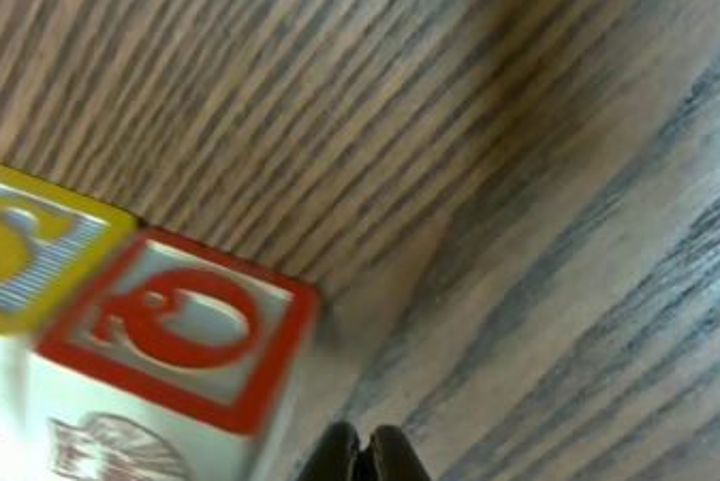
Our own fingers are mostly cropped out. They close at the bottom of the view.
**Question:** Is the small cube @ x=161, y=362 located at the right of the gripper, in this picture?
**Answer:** No.

